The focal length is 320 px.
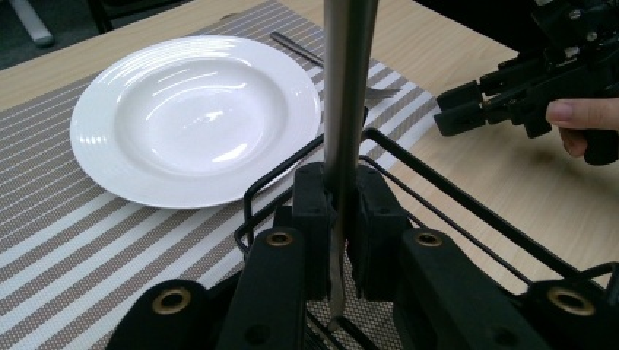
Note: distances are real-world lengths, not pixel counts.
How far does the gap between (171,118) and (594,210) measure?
404 mm

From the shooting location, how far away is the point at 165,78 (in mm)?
316

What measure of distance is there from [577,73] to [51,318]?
397 millimetres

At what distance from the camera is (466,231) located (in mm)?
267

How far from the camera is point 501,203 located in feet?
0.941

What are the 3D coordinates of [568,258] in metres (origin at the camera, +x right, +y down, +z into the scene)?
(0.213, 0.069, 0.259)

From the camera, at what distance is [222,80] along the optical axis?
33.4 cm

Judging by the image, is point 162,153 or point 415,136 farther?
point 415,136

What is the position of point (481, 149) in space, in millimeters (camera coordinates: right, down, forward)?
(176, -26, 323)

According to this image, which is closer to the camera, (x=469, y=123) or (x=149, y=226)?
(x=149, y=226)

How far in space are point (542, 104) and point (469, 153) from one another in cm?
8.9

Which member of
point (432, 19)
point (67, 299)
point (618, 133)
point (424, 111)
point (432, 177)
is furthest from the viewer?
point (432, 19)

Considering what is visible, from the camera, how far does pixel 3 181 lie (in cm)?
26.3

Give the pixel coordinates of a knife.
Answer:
[348,88]

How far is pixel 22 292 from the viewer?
8.50 inches

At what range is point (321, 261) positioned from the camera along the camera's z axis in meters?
0.079

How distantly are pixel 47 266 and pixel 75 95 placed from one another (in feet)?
0.608

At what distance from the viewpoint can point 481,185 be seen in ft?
0.974
